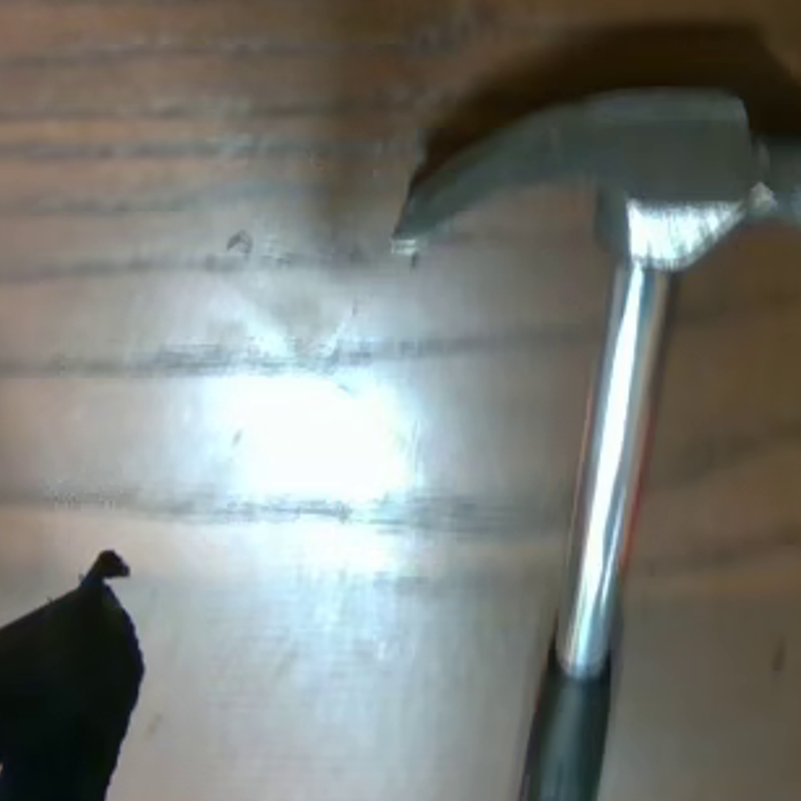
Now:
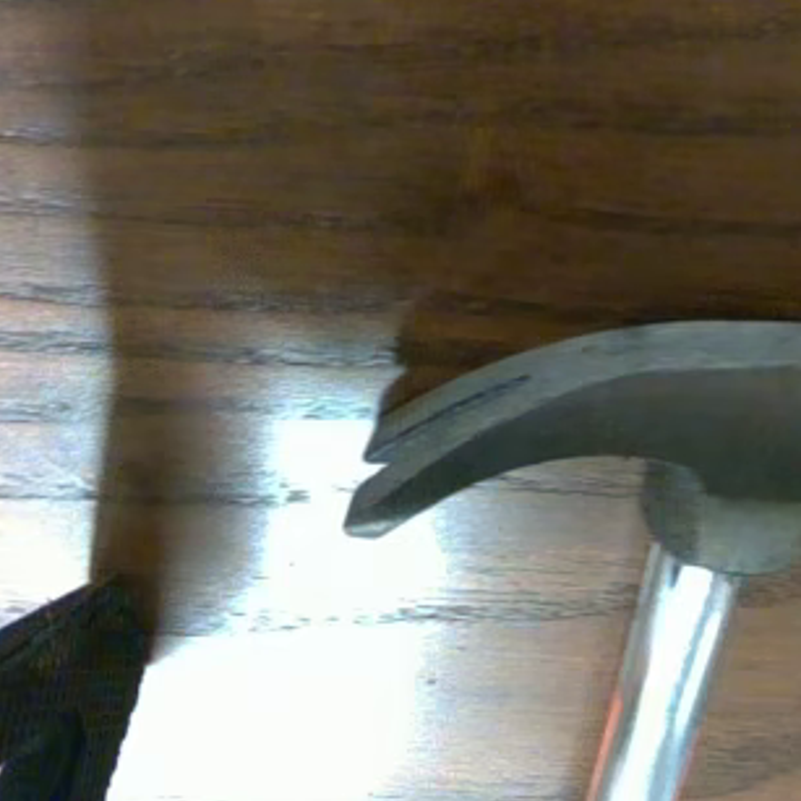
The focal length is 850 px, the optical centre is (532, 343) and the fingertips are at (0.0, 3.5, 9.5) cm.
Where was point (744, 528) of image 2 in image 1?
[660, 227]
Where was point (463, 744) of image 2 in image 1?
[488, 450]
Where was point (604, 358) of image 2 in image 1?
[557, 119]
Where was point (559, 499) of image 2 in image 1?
[552, 253]
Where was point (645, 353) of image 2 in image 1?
[585, 113]
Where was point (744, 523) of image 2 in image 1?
[659, 223]
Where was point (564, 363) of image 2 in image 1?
[532, 126]
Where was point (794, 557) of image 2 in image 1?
[696, 247]
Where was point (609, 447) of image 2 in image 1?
[561, 175]
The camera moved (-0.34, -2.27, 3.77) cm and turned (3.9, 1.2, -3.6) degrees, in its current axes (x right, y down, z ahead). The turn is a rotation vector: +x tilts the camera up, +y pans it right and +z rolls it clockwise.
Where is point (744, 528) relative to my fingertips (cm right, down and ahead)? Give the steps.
Match in image 1: (660, 227)
Lens distortion: small
With the camera's turn undone = (660, 227) rotated by (-3.9, -1.2, 3.6) degrees = (646, 293)
Disparity in y = 293 − 528 = -235 px
Pixels from centre = 293 − 343 = -50 px
Depth = (focal length × move down − pixels from centre × move ahead) / disparity = (850 × (-2.27) − (-50) × 3.77) / (-235) = (-1929.5 − (-188.5)) / (-235) = -1741 / (-235) = 7.4 cm
Right of the camera = (x − centre x) × depth / focal length = (744 − 532) × 7.4 / 850 = 1.8 cm
Down from the camera = (y − centre y) × depth / focal length = (528 − 343) × 7.4 / 850 = 1.6 cm
Offset = (right, down, depth) − fingertips = (1.8, 1.6, 7.4) − (0.0, 3.5, 9.5) = (1.8, -1.9, -2.1) cm
Is that point where the fingertips would close? no
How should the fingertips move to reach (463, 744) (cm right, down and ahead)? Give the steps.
Match in image 1: (488, 450)
Lens distortion: small
With the camera's turn undone = (488, 450) rotated by (-3.9, -1.2, 3.6) degrees = (461, 506)
Disparity in y = 506 − 744 = -238 px
Pixels from centre = 506 − 343 = 163 px
Depth = (focal length × move down − pixels from centre × move ahead) / disparity = (850 × (-2.27) − 163 × 3.77) / (-238) = (-1929.5 − 614.51) / (-238) = -2544.01 / (-238) = 10.7 cm
Right of the camera = (x − centre x) × depth / focal length = (463 − 532) × 10.7 / 850 = -0.9 cm
Down from the camera = (y − centre y) × depth / focal length = (744 − 343) × 10.7 / 850 = 5.0 cm
Offset = (right, down, depth) − fingertips = (-0.9, 5.0, 10.7) − (0.0, 3.5, 9.5) = (-0.9, 1.5, 1.2) cm
Is that point where the fingertips would close? no
